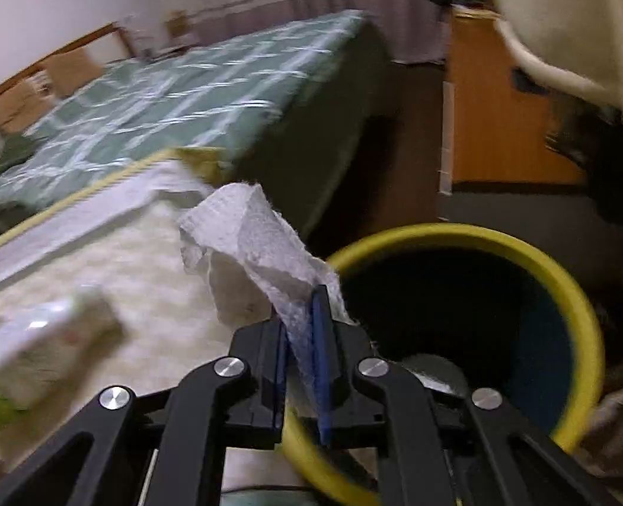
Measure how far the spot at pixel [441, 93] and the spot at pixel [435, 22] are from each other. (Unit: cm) It comes to 70 cm.
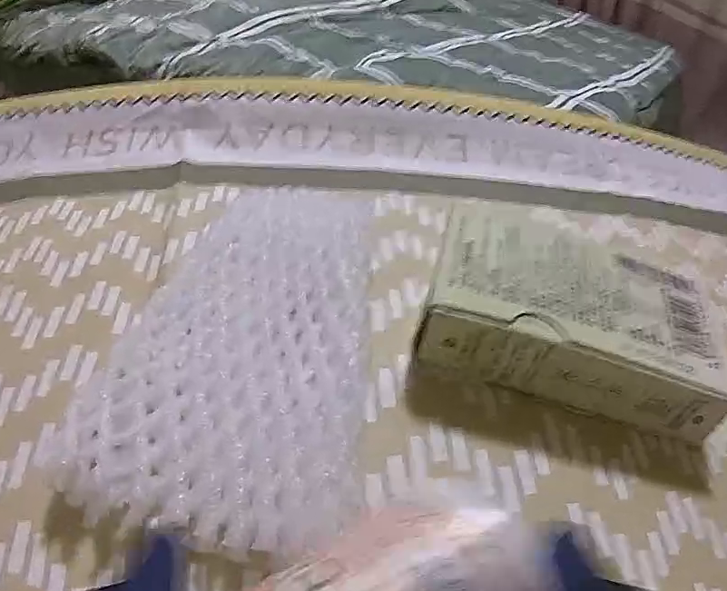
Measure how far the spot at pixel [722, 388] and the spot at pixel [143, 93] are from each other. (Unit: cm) It comes to 33 cm.
